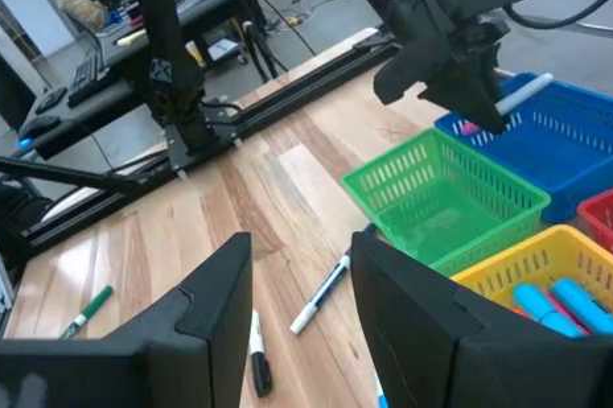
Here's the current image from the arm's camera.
fingertip-to-pink-capped marker distance:
37.2 cm
